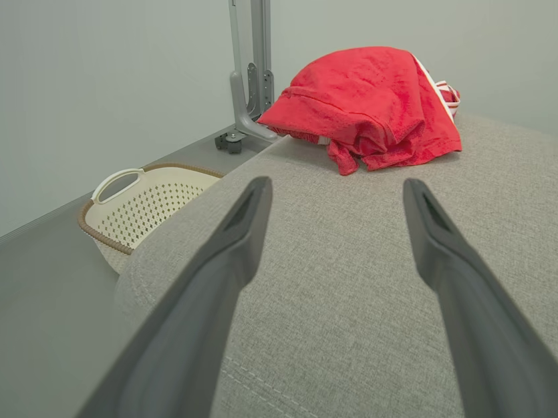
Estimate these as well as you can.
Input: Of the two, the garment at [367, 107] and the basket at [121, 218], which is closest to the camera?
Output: The garment.
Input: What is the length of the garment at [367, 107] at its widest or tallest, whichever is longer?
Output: Approximately 0.222 m.
